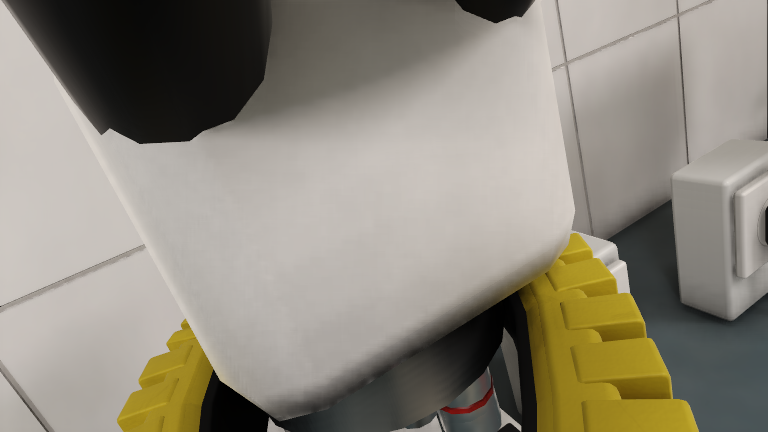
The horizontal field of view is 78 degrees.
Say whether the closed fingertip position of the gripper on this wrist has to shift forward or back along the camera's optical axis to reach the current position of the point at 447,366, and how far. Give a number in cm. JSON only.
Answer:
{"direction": "back", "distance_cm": 4.3}

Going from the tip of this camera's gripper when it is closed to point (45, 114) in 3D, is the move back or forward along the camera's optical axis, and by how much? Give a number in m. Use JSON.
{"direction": "forward", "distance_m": 0.196}

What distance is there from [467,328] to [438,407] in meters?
0.017

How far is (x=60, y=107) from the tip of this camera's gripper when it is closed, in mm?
320

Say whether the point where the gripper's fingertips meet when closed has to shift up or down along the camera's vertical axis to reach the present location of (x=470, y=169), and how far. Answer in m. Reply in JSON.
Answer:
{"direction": "up", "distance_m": 0.032}

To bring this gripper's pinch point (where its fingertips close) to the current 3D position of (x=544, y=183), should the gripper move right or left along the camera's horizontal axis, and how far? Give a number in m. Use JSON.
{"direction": "right", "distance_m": 0.029}

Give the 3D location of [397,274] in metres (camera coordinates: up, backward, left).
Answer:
(-0.008, -0.068, -0.002)

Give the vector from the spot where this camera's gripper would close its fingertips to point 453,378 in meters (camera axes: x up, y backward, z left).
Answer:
(-0.008, 0.042, -0.017)

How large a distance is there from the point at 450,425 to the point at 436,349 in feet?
0.127

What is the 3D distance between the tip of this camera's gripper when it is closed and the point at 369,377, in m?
0.065

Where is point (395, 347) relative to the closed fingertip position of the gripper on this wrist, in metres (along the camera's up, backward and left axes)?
(0.005, 0.066, -0.005)

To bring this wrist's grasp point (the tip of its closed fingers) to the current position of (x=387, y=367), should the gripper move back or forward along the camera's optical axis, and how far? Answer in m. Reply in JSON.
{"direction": "back", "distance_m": 0.064}

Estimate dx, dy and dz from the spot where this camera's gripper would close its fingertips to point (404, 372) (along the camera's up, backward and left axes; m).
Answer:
(-0.005, 0.047, -0.007)

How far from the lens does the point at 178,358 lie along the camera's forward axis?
112 mm

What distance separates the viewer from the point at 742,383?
0.381 m

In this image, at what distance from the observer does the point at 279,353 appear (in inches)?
2.49

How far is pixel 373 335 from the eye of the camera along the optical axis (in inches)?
2.68

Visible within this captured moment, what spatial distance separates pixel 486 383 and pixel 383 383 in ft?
0.122

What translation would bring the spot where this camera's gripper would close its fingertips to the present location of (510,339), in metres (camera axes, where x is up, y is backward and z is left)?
(-0.071, -0.230, -0.101)

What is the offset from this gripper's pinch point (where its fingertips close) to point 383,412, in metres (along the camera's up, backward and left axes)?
(-0.013, 0.045, -0.003)
